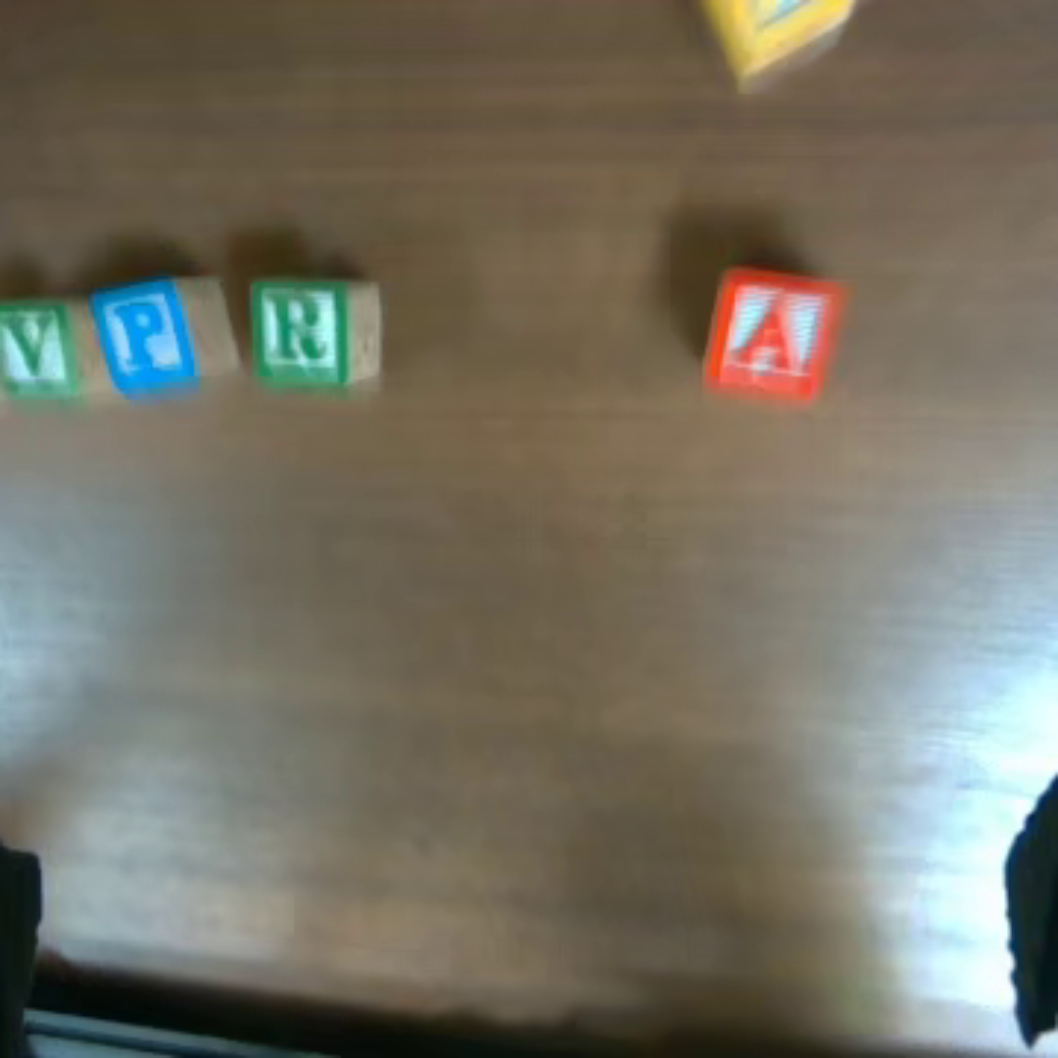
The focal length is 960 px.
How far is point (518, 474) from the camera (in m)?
0.32
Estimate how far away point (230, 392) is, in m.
0.33
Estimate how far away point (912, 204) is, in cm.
26.9
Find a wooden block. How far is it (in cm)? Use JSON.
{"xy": [166, 333], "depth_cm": 29.9}
